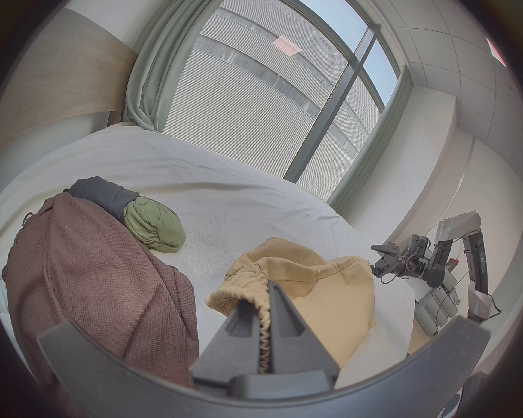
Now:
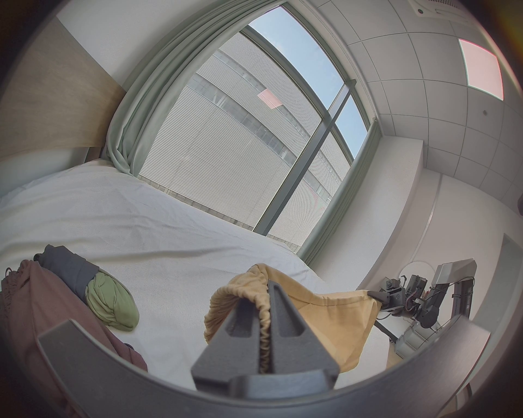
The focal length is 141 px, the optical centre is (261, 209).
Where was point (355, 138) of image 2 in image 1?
[386, 84]
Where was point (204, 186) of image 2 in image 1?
[231, 135]
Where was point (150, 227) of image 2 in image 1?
[186, 167]
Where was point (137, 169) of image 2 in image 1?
[161, 125]
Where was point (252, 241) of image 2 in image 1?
[283, 185]
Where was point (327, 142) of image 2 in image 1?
[354, 90]
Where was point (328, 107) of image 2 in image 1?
[354, 49]
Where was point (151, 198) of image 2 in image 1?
[180, 148]
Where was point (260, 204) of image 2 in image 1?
[288, 151]
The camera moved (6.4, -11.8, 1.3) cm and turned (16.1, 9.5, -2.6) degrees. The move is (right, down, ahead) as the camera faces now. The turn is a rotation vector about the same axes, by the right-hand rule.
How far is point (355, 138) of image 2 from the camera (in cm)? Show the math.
Same point in image 1: (386, 84)
Lens distortion: too large to triangulate
Estimated depth ≈ 187.8 cm
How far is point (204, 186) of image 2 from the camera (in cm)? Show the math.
Same point in image 1: (231, 135)
Lens distortion: too large to triangulate
Estimated depth ≈ 116.7 cm
